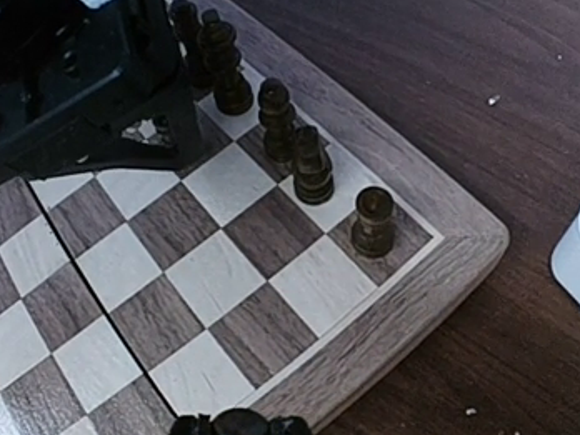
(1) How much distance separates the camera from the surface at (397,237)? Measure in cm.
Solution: 22.1
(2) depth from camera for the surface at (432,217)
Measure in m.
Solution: 0.223
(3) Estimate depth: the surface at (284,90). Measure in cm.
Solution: 21.2
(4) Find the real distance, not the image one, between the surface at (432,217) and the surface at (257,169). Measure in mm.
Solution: 76
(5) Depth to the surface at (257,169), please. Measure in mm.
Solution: 241
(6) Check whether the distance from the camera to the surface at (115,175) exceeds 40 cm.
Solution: no
